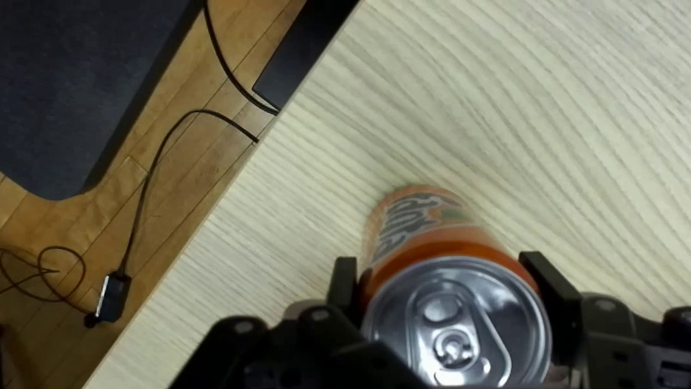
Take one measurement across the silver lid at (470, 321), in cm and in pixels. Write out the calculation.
Real size ≈ 5.3 cm
Opposite edges: (364, 320), (548, 322)
Size in the image = √((548 − 364)² + (322 − 320)²) = 184 px
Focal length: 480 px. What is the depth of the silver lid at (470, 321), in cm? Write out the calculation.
Depth = focal length × real size ÷ size in the image = 480 × 5.3 ÷ 184 = 13.8 cm
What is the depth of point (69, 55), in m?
0.211
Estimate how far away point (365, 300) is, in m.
0.144
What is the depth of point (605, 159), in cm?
22.0
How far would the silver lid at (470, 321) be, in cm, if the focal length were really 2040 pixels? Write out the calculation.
Depth = focal length × real size ÷ size in the image = 2040 × 5.3 ÷ 184 = 58.8 cm
